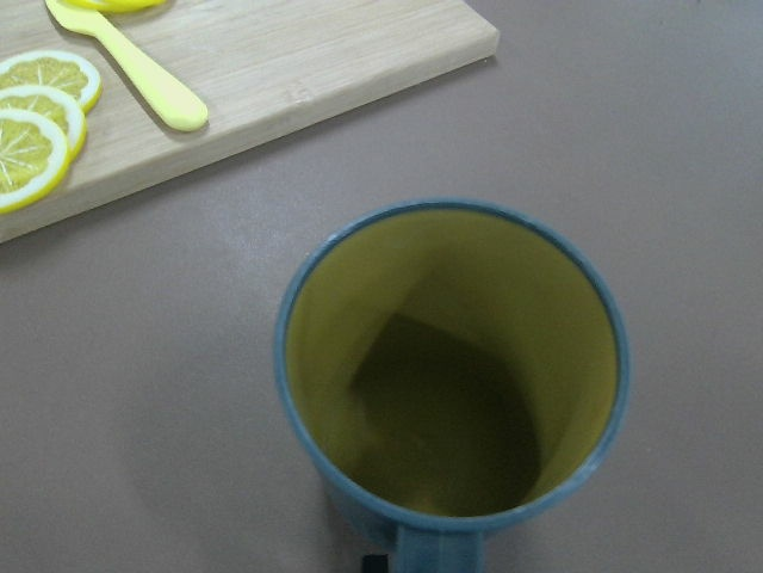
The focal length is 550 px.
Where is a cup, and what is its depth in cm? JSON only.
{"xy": [451, 346], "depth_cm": 20.6}
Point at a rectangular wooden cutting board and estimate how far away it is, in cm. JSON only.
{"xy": [274, 66], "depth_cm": 31.1}
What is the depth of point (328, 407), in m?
0.20
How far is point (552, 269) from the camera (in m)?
0.15
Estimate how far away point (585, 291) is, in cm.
14.6
